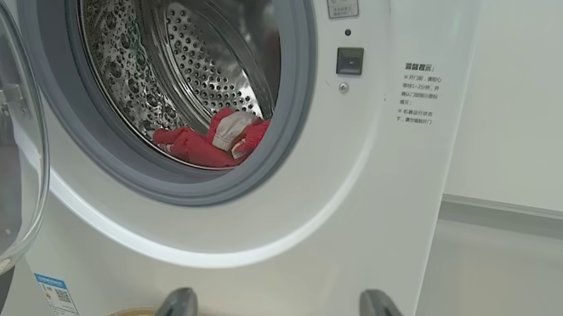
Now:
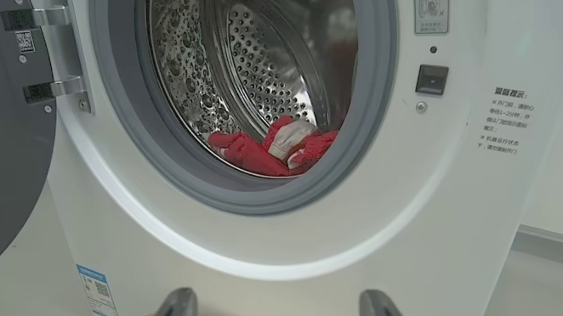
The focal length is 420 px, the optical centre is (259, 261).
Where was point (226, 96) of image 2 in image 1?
[171, 94]
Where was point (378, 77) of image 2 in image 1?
[300, 63]
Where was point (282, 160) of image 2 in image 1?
[227, 150]
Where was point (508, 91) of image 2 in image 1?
[417, 65]
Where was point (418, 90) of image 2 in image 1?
[339, 72]
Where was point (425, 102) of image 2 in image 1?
[346, 82]
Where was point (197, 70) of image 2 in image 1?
[140, 71]
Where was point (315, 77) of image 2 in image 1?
[255, 70]
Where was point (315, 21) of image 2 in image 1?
[250, 15]
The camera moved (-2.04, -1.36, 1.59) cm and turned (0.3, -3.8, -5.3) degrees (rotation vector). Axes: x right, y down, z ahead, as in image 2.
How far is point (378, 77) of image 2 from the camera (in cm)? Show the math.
In image 1: (300, 63)
Lens distortion: small
Without the rotation = (300, 63) rotated by (-0.3, 3.8, 5.3) degrees = (346, 70)
Shift in x = 346 - 378 = -32 px
Pixels from centre = 346 - 259 = 87 px
Depth = (focal length * move right - pixels from centre * move ahead) / shift = (420 * (-2.04) - 87 * 1.59) / (-32) = (-856.8 - 138.33) / (-32) = -995.13 / (-32) = 31.1 cm
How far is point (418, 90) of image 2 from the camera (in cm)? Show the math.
In image 1: (339, 72)
Lens distortion: small
Without the rotation = (339, 72) rotated by (-0.3, 3.8, 5.3) degrees = (385, 81)
Shift in x = 385 - 418 = -33 px
Pixels from centre = 385 - 259 = 126 px
Depth = (focal length * move right - pixels from centre * move ahead) / shift = (420 * (-2.04) - 126 * 1.59) / (-33) = (-856.8 - 200.34) / (-33) = -1057.14 / (-33) = 32.0 cm
